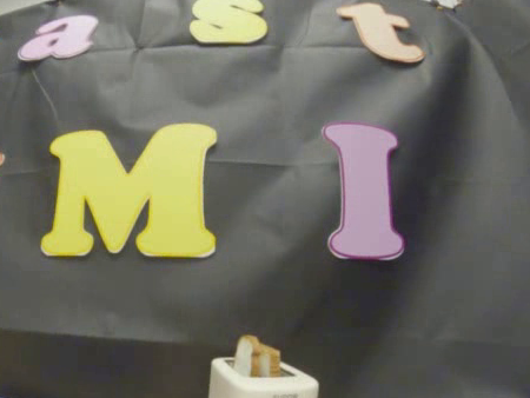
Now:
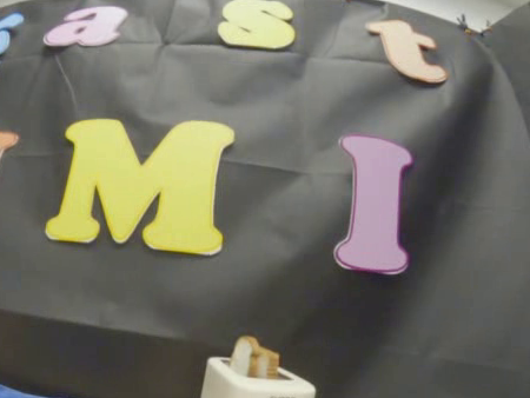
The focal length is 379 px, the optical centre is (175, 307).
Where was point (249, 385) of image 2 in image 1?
[251, 385]
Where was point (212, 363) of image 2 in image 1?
[216, 364]
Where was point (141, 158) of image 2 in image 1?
[127, 166]
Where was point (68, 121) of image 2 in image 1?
[52, 136]
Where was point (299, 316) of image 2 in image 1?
[300, 309]
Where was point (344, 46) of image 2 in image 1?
[318, 34]
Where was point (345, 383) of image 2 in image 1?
[352, 373]
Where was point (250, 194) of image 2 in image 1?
[238, 193]
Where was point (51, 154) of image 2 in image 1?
[38, 171]
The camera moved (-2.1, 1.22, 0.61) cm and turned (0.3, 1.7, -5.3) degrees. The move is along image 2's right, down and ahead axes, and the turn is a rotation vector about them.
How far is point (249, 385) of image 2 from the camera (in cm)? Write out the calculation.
Match in image 1: (251, 385)
Lens distortion: too large to triangulate
Depth ≈ 45.0 cm
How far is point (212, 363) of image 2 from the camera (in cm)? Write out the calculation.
Match in image 1: (216, 364)
Lens distortion: too large to triangulate
Depth ≈ 60.0 cm
